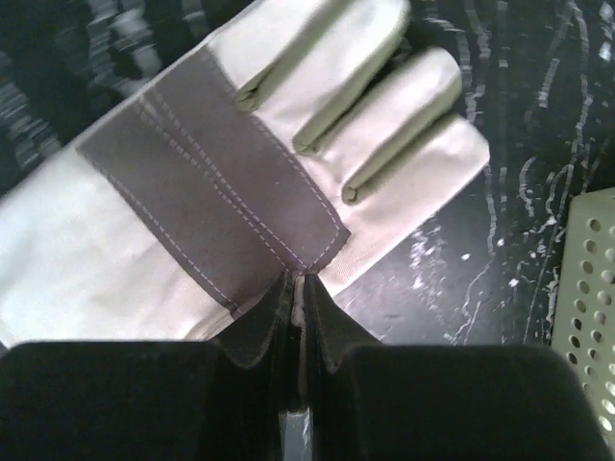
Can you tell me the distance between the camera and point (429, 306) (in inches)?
10.15

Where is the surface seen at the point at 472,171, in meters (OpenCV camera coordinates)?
(0.091, -0.033, 0.198)

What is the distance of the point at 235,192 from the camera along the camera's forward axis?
0.608 ft

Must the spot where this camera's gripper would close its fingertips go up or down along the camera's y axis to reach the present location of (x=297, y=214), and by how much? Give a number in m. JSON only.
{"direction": "up", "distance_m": 0.028}

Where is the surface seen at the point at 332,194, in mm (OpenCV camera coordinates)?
(16, -20, 190)

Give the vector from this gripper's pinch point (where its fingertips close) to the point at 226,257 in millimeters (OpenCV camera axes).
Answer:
(-36, -7, 37)

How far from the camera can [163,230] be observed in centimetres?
18.2

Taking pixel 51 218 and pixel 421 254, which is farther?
pixel 421 254

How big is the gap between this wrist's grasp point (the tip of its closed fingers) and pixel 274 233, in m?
0.04

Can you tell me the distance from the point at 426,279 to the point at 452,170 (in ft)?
0.27

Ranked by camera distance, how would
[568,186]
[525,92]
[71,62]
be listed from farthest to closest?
[568,186] → [525,92] → [71,62]

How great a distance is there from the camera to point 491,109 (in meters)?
0.22

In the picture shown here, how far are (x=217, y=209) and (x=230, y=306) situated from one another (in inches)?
1.93

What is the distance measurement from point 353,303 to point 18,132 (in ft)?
0.66

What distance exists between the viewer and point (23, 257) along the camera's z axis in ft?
0.56

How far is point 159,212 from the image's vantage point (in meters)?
0.18

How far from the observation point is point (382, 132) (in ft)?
0.61

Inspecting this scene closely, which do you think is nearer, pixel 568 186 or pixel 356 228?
pixel 356 228

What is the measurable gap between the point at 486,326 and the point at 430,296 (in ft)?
0.19

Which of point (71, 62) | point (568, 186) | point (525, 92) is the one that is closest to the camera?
point (71, 62)

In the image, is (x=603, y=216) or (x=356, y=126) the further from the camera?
(x=603, y=216)

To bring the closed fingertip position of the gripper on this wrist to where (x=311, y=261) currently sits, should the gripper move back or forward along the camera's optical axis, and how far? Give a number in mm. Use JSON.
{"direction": "forward", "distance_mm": 40}

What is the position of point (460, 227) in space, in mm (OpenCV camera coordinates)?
(104, -4, 242)

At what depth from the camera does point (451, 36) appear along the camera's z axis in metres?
0.20

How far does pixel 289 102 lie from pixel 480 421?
17.3cm

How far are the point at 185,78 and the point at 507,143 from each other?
7.50 inches

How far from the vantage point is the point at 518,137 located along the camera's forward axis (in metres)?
0.23
